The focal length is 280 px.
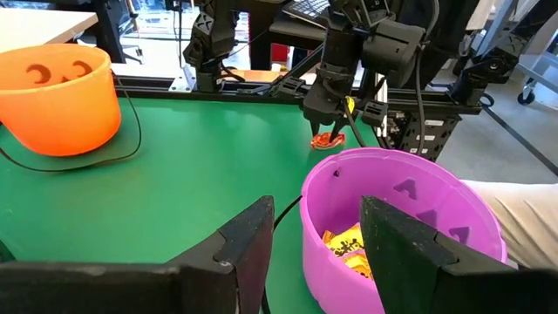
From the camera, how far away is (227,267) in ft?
0.188

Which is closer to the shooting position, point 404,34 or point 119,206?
point 404,34

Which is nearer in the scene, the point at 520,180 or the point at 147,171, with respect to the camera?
the point at 147,171

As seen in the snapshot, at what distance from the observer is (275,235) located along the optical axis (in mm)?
382

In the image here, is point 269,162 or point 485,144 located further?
point 485,144

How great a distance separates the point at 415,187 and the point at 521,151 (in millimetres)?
2259

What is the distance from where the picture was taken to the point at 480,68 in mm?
607

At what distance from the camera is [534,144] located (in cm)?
203.7

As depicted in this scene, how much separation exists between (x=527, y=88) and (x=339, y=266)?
128.45 inches

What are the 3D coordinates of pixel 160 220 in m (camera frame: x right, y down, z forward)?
(-0.166, 0.083, 0.387)

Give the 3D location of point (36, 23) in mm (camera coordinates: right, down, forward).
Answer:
(-759, -424, 866)

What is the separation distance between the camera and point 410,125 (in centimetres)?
67.4

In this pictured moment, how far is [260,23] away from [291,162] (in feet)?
1.947

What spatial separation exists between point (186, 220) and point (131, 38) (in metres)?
3.001

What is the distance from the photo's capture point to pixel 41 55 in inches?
18.63

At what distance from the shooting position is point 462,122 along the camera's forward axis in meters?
2.224

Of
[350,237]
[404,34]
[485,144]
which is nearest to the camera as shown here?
[350,237]

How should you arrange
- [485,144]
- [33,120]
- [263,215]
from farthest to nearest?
[485,144] > [33,120] > [263,215]

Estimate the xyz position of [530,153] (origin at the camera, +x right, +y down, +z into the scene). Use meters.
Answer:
(1.760, -0.050, 1.972)

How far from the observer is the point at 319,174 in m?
0.291

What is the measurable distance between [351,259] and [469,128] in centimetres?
234.4

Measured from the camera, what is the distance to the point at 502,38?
56.1cm

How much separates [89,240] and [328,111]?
35.9cm
